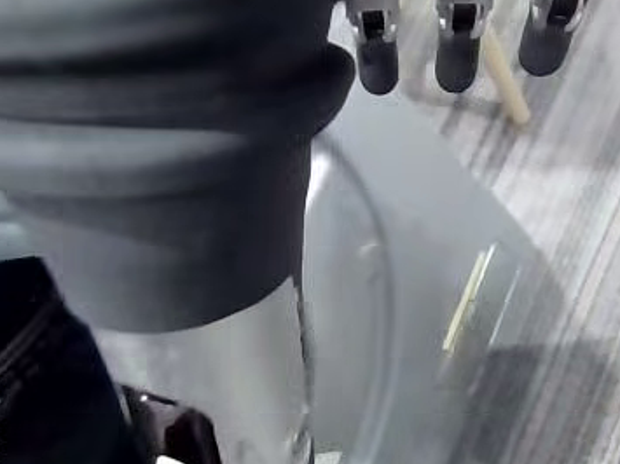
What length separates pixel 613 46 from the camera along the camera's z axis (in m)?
0.571

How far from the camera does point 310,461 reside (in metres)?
0.106

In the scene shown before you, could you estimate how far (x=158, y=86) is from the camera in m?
0.049

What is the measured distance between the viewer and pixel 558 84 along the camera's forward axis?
0.598 meters

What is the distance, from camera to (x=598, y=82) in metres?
0.571

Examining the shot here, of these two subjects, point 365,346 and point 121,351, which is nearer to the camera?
point 121,351

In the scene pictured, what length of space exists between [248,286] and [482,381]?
56.2 cm

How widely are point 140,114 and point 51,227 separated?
0.069 ft

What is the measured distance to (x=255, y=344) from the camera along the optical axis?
0.235 ft

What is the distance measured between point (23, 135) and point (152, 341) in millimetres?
30

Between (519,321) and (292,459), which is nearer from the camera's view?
(292,459)

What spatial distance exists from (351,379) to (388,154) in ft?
0.500

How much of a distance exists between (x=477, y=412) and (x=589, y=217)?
242 millimetres

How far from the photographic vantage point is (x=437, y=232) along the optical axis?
36.9 cm

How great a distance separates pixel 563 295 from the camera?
1.773ft

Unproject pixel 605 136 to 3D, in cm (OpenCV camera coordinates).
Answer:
(33.1, -10.6, 55.2)

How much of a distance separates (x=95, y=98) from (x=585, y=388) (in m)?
0.568

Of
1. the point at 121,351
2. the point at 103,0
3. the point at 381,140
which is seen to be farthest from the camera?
the point at 381,140

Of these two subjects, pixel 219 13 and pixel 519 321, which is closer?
pixel 219 13

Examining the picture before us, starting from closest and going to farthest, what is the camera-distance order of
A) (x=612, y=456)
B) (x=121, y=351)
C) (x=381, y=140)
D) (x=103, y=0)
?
(x=103, y=0) → (x=121, y=351) → (x=381, y=140) → (x=612, y=456)

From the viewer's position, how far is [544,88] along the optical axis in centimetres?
60.7

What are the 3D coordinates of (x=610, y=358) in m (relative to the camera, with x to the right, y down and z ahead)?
(0.296, 0.126, 0.502)

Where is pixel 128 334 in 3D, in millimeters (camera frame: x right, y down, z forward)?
(-23, 13, 75)
